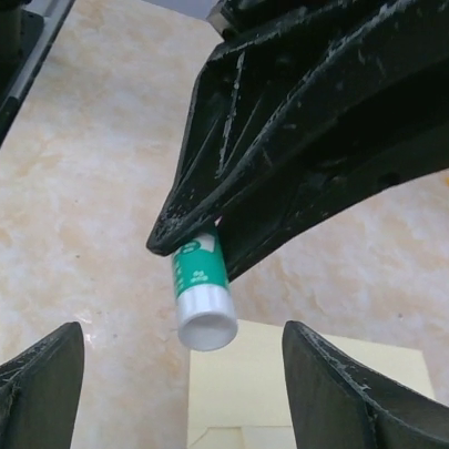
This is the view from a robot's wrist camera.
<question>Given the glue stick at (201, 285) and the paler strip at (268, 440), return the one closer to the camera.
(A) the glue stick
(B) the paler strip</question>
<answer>(A) the glue stick</answer>
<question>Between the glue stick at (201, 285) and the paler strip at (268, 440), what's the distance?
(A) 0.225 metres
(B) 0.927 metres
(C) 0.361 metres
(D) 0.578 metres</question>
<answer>(A) 0.225 metres</answer>
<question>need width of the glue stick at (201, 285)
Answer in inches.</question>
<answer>0.7 inches</answer>
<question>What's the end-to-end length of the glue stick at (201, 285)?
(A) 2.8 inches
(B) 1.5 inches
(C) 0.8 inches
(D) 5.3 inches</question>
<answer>(B) 1.5 inches</answer>
